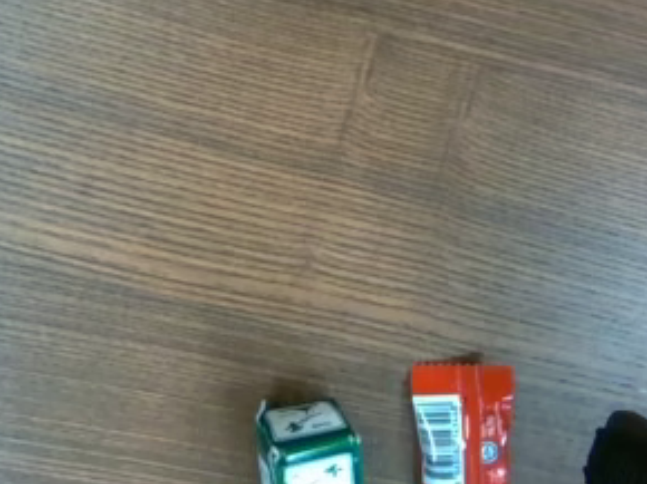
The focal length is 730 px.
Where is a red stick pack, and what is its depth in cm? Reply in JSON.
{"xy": [460, 389], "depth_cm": 24.7}
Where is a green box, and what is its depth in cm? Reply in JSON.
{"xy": [311, 449], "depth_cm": 22.2}
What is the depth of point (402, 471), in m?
0.255
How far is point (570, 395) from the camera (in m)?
0.259
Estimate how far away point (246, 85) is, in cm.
23.5
